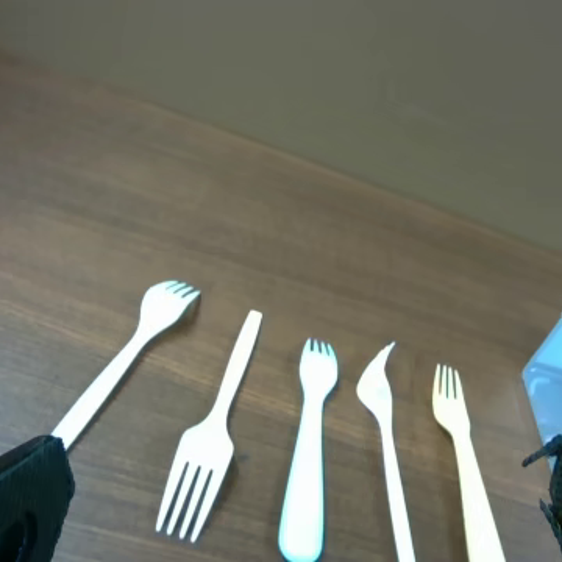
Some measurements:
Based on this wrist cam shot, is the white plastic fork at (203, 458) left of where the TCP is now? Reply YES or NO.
YES
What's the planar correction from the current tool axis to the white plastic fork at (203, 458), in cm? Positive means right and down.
(-5.7, 12.6)
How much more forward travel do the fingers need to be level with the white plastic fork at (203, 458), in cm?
12.5
